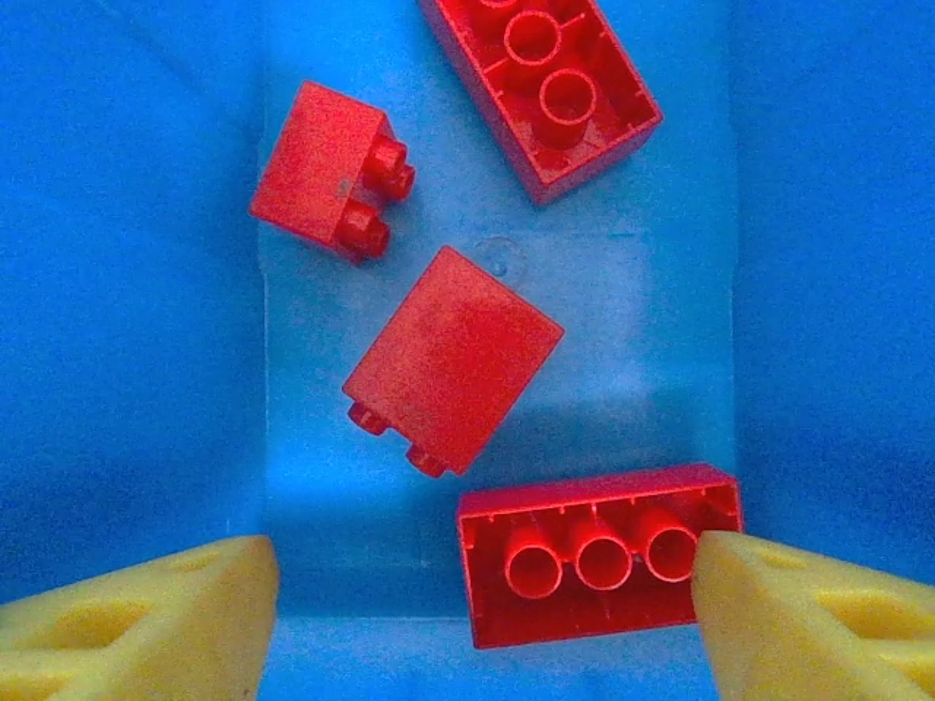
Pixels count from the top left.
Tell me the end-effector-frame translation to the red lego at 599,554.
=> Right by 27 millimeters, then down by 25 millimeters, then forward by 28 millimeters.
